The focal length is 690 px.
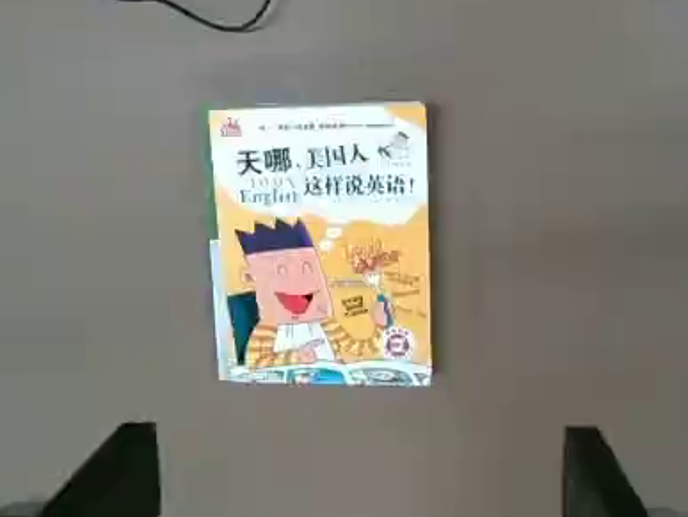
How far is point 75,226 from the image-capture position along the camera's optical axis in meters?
0.642

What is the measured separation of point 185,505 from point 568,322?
40.3 centimetres

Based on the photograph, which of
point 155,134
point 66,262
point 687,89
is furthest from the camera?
point 66,262

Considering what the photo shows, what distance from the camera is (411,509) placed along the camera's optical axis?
2.142ft

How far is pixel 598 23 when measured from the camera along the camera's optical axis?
52.2cm

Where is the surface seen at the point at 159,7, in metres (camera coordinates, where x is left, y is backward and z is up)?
(0.155, -0.583, 0.212)

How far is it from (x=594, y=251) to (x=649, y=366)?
114 mm

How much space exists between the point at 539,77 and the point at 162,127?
1.060 ft

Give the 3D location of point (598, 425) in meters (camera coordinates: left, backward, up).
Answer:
(-0.225, -0.603, -0.147)

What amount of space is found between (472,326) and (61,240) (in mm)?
378

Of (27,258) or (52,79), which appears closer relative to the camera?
(52,79)

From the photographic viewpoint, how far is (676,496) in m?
0.607

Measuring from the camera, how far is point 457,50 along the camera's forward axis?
54.6cm

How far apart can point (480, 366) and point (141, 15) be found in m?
0.421

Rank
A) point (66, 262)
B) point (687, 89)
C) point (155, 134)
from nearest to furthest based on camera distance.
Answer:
1. point (687, 89)
2. point (155, 134)
3. point (66, 262)

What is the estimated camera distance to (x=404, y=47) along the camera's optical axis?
55.3cm

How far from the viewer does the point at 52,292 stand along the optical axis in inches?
26.05

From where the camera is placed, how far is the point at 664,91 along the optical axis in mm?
525

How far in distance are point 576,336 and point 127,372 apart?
16.19 inches

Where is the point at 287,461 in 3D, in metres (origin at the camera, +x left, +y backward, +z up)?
(0.051, -0.662, -0.188)

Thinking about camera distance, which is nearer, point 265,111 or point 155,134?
point 265,111

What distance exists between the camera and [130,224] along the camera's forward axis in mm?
632
